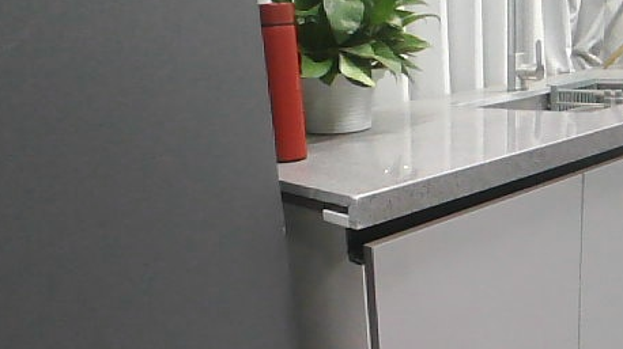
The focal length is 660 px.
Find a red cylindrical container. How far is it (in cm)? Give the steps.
Position in the image: (276, 15)
Endpoints: (276, 2), (294, 160)
Size in pixels = sqrt((294 - 276)^2 + (160 - 2)^2) = 159 px
Real size ≈ 21.7 cm
Depth = focal length * real size / size in pixels = 660 * 21.7 / 159 = 90.1 cm
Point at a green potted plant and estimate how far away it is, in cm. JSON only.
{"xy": [355, 8], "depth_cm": 101.5}
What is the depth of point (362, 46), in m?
1.045
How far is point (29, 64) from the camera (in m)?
0.555
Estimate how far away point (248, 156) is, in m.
0.724
